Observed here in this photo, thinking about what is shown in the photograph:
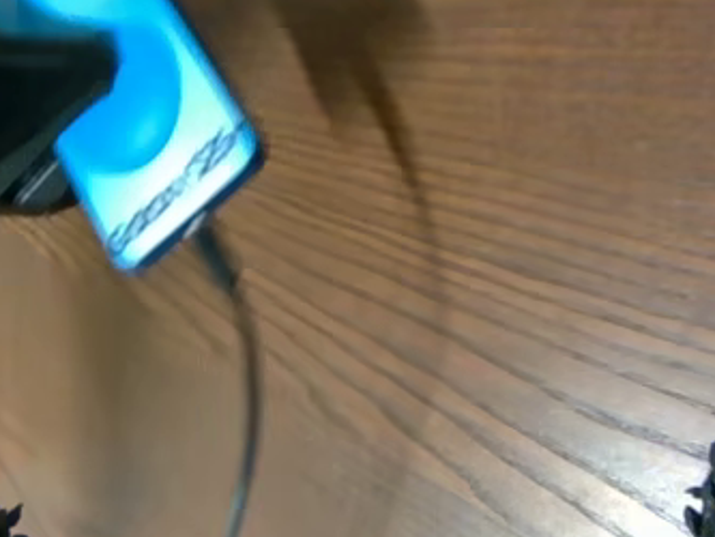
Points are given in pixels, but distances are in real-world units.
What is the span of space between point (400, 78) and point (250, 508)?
0.235m

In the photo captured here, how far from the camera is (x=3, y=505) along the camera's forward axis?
67.1cm

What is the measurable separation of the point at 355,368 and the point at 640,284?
130 mm

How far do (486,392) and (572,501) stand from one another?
0.046 metres

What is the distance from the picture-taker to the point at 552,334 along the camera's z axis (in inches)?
9.20

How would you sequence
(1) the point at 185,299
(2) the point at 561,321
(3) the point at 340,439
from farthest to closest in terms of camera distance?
(1) the point at 185,299
(3) the point at 340,439
(2) the point at 561,321

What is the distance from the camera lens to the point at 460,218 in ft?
0.838

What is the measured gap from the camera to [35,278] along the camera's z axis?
55.7 cm

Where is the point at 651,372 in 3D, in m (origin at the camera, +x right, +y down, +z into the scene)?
(0.088, 0.031, 0.212)

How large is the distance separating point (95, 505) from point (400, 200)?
38.0 centimetres

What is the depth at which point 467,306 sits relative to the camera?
25.7cm

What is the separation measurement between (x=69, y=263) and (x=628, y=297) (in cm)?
41.4

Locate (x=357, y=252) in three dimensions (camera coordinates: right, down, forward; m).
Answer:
(0.000, -0.007, 0.294)

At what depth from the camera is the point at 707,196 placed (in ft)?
0.644

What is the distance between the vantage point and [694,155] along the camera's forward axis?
0.649 feet

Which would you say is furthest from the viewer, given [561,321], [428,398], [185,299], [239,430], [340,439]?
[185,299]

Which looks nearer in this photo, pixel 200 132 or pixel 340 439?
pixel 200 132

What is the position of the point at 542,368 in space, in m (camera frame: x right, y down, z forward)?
(0.062, 0.034, 0.237)

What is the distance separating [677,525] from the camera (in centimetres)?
21.0

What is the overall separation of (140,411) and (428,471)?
239 millimetres

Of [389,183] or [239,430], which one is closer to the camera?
[389,183]

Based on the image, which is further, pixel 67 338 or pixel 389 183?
pixel 67 338

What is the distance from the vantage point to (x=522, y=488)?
0.247 meters
